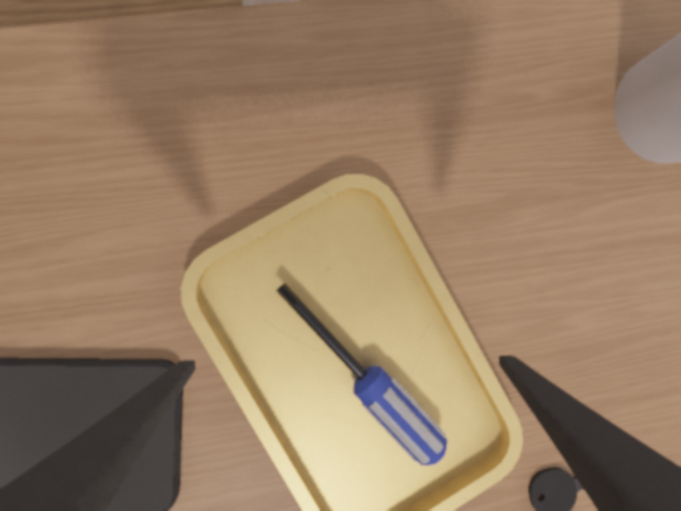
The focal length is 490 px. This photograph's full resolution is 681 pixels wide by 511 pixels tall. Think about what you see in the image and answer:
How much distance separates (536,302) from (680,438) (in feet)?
0.350

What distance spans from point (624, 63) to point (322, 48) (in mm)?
152

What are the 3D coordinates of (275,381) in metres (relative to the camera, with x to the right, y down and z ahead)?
(-0.030, 0.058, 0.226)

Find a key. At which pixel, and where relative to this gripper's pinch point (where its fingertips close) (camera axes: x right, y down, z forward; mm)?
[553,490], offset (104, 83, 88)

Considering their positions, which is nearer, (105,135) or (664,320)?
(105,135)

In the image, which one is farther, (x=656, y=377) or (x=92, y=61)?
(x=656, y=377)

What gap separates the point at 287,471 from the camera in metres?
0.217

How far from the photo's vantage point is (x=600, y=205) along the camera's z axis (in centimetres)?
24.6

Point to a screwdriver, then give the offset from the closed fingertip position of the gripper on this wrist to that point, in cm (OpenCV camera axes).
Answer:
(381, 395), offset (1.6, 2.7, 5.9)

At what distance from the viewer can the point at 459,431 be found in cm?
23.7

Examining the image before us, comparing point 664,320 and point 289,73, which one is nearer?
point 289,73

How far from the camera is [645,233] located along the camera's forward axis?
24.9 centimetres

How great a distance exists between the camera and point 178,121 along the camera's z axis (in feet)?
0.727

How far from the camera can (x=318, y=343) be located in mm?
228

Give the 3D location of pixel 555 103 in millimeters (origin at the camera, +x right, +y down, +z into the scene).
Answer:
(106, -75, 242)

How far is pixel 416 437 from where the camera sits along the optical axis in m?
0.216

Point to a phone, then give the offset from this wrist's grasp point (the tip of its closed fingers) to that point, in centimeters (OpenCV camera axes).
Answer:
(73, 403), offset (-11.7, 3.0, 5.6)

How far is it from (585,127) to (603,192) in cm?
3.4

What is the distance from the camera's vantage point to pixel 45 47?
0.704ft

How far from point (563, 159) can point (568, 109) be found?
0.024 meters

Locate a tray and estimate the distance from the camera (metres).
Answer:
(379, 322), 0.231 metres
